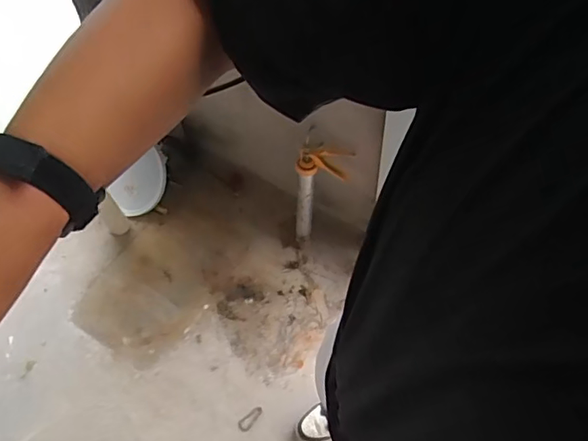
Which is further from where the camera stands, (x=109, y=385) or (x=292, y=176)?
(x=292, y=176)

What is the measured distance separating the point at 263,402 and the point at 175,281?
1.758 ft

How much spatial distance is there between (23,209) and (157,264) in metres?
1.593

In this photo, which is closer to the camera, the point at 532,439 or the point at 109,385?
the point at 532,439

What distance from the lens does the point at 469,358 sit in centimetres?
35.0

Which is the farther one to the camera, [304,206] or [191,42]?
[304,206]

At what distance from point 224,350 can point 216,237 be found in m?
0.433

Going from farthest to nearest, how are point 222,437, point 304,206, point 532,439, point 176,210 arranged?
point 176,210, point 304,206, point 222,437, point 532,439

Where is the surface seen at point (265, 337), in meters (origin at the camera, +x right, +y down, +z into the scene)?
(-0.094, 0.385, 1.697)

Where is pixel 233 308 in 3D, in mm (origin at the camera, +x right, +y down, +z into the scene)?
(-208, 299, 1754)

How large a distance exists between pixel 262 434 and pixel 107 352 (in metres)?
0.579

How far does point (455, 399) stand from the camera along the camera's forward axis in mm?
338

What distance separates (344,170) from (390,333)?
1.184 metres

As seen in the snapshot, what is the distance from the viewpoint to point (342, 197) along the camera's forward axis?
6.147ft

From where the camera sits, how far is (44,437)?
5.165 ft

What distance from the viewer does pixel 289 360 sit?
164.3cm

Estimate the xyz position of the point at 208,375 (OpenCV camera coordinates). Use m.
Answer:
(-0.272, 0.493, 1.639)

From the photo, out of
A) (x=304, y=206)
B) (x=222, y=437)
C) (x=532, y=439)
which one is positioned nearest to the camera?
(x=532, y=439)

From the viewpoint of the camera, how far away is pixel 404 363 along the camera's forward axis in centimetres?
36.4

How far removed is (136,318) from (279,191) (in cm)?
69.6

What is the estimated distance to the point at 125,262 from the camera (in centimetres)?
181.8

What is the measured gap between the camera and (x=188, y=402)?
1.592 metres

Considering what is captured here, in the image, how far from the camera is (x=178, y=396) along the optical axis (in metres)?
1.605
